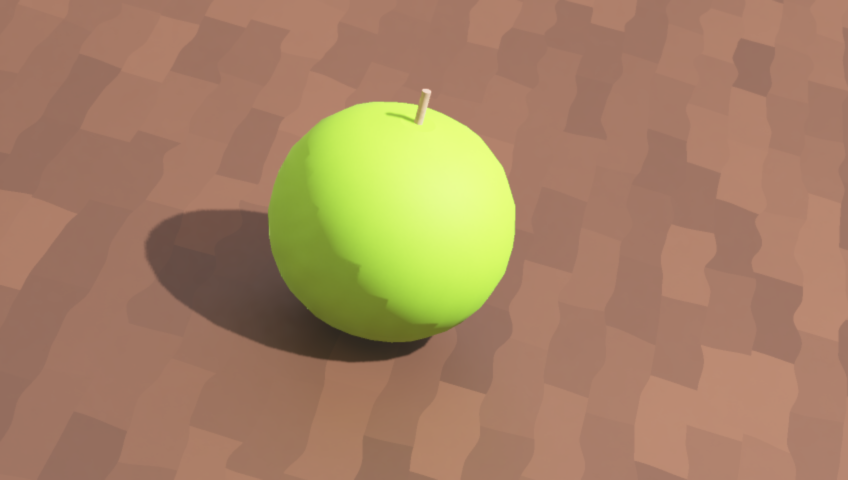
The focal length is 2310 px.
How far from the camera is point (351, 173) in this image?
2.060ft

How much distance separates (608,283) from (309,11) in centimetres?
18.4

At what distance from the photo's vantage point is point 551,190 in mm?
769

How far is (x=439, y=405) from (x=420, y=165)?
2.68 inches

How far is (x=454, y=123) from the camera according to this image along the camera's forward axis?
0.652m

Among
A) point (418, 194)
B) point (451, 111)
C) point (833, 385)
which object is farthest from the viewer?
point (451, 111)

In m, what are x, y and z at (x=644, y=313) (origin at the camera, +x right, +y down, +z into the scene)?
(0.068, 0.023, 0.714)

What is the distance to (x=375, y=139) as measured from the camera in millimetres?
633

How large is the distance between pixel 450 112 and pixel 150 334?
19.6cm

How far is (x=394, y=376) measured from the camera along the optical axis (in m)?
0.650

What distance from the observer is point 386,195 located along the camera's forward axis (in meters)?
0.624

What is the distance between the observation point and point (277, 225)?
2.112ft

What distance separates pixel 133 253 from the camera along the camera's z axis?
0.673m

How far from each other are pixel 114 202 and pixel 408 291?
113 mm

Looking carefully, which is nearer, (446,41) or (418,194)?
(418,194)

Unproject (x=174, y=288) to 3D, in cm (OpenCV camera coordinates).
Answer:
(-7.2, 1.4, 66.2)

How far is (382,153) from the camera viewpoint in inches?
24.80

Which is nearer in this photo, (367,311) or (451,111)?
(367,311)

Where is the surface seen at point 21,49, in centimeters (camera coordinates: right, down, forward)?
(-13.3, -6.3, 76.5)

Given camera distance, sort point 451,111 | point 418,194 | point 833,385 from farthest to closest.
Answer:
point 451,111 → point 833,385 → point 418,194

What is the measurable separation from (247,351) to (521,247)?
12.2cm

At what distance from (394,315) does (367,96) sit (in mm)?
176

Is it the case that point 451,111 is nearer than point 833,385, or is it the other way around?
point 833,385
